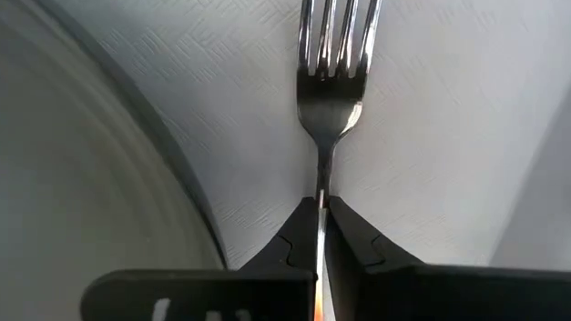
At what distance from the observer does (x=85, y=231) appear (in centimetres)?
12.1

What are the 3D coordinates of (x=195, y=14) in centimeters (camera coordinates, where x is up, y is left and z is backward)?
(4.4, 2.7, -8.8)

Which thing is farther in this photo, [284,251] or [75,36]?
[75,36]

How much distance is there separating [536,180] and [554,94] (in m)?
0.030

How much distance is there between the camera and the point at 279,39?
0.089m

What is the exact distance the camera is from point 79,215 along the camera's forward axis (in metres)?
0.117

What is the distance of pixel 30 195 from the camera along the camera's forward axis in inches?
4.53

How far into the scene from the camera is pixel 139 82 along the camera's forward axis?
0.095 meters

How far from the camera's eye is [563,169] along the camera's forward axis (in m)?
0.097

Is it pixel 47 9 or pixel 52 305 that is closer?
pixel 47 9

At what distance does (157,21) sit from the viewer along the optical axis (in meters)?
0.089

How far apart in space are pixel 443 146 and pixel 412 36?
39 mm

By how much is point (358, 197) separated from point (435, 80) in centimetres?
4.8

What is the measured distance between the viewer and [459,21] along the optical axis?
0.277ft

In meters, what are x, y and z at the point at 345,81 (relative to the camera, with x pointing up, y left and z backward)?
(0.024, -0.018, -0.089)

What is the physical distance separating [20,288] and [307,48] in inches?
6.67

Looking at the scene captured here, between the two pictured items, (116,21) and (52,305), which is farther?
(52,305)
